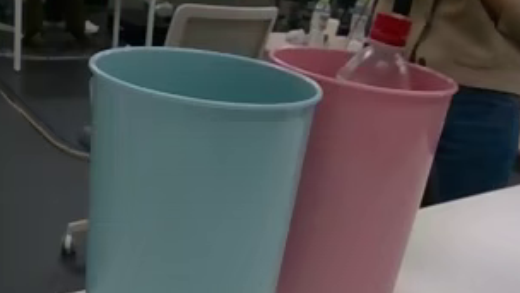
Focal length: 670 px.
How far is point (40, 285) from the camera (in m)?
2.164
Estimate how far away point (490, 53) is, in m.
1.474
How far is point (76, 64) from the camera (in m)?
4.715
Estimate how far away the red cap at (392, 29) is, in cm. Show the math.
Actual size ≈ 2.8 cm
Edges: (373, 25), (408, 34)
Size in pixels = √((408 − 373)² + (34 − 25)²) = 36 px
Depth = focal length × actual size / size in pixels = 670 × 2.8 / 36 = 52.1 cm
